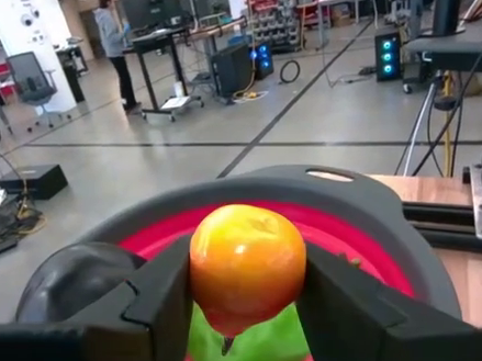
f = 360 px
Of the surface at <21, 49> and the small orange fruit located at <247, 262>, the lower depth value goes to the small orange fruit located at <247, 262>.
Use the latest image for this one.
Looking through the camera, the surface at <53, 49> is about 489 centimeters away.
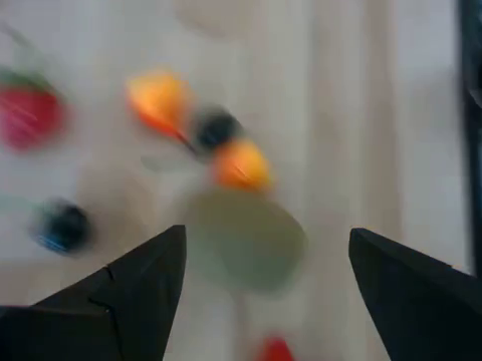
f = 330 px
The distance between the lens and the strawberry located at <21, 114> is 14 centimeters.
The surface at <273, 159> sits 20 centimeters from the camera.
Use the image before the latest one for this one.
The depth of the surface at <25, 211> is 266 centimeters.
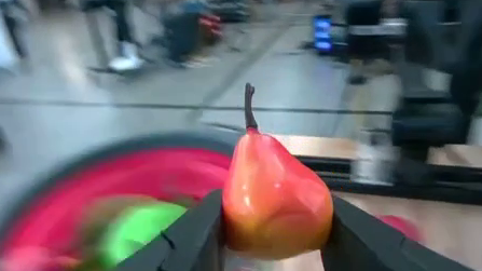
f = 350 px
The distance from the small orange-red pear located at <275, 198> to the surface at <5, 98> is 465 centimeters.
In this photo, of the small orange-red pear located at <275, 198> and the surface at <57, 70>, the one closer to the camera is the small orange-red pear located at <275, 198>.
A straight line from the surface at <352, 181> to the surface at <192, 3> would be 437 centimeters long.
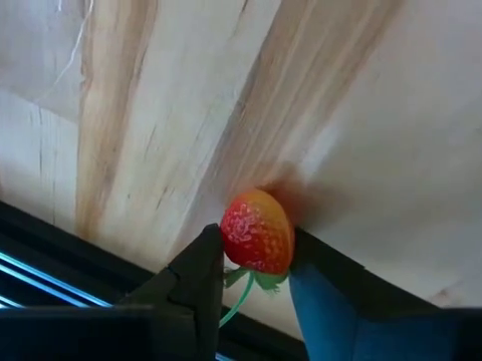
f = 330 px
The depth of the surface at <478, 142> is 7 centimeters.
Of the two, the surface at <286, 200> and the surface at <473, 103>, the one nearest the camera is the surface at <473, 103>.
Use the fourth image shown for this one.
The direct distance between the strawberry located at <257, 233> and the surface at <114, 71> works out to 6 centimeters.
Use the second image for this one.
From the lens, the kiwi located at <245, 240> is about 14 centimeters away.
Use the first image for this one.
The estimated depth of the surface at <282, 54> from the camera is 569 centimeters.
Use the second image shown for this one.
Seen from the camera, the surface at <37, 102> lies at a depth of 15 centimeters.
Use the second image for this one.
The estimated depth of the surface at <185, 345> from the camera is 17 centimeters.
